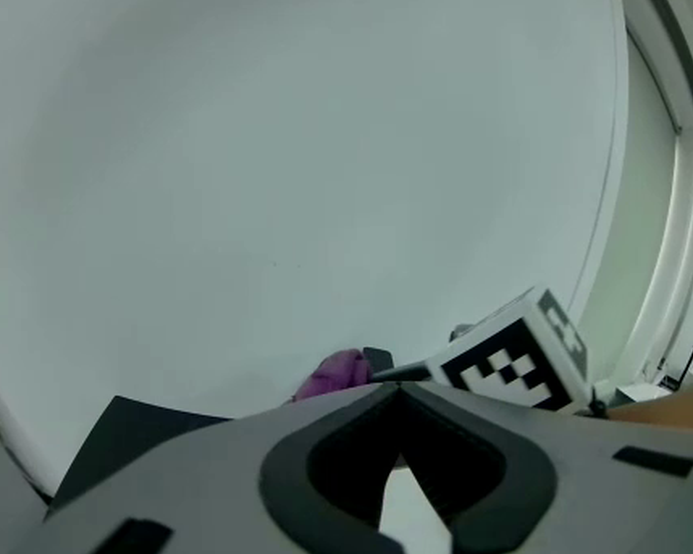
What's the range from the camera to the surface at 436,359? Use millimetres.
122 millimetres
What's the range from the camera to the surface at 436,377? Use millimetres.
120 millimetres
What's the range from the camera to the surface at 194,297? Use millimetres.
306 millimetres
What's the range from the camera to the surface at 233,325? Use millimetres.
325 millimetres
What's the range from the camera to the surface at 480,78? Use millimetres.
273 millimetres
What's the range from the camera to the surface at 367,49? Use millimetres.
245 millimetres
